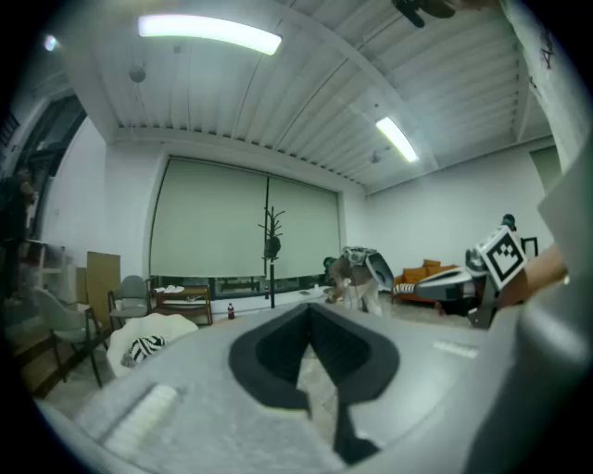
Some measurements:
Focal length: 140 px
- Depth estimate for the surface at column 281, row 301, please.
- Roughly 2.04 m from the viewpoint.
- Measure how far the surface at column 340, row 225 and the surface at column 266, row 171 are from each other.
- About 1.96 m.
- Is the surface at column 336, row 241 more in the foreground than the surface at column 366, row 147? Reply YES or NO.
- NO
